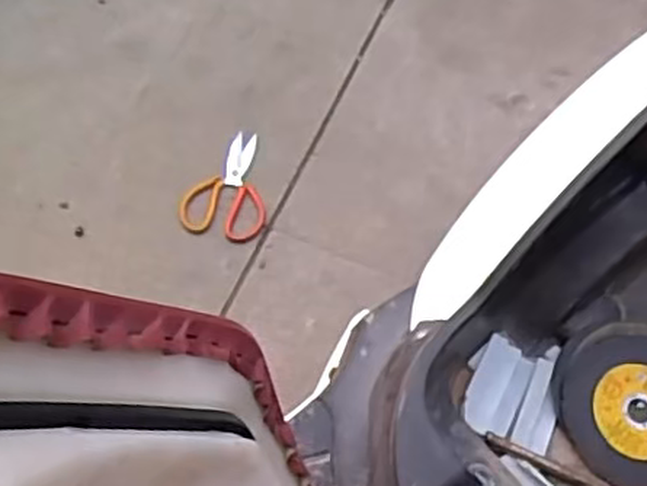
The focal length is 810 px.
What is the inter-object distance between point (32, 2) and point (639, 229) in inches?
46.66

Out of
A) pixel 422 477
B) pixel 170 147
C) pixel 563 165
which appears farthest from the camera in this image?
pixel 170 147

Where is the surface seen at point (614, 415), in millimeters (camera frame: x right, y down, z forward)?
(196, 116, 558)

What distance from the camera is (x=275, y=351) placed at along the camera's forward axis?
1111 mm

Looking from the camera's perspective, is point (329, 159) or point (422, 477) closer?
point (422, 477)

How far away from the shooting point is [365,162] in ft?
4.215

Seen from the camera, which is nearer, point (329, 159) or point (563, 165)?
point (563, 165)

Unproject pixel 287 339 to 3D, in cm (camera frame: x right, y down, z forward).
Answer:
(-5.0, 13.4, 112.3)

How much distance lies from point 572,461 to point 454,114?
861 mm

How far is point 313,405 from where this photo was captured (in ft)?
2.222

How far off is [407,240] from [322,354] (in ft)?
0.719

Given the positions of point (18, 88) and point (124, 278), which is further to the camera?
point (18, 88)

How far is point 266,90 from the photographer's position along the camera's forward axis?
1.320 m

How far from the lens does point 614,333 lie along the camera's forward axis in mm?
576

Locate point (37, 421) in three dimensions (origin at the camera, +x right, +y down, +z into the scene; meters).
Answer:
(-0.097, 0.060, 0.270)

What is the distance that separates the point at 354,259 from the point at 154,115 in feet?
1.304

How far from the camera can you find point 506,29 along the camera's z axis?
1.409m

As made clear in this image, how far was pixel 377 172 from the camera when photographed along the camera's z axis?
1.275 m

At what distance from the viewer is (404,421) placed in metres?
0.462

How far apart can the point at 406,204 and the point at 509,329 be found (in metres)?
0.671

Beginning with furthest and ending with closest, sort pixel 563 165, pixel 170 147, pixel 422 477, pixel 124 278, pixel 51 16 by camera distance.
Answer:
1. pixel 51 16
2. pixel 170 147
3. pixel 124 278
4. pixel 563 165
5. pixel 422 477

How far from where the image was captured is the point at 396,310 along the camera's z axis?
0.707 m

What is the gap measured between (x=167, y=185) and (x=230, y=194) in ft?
0.328
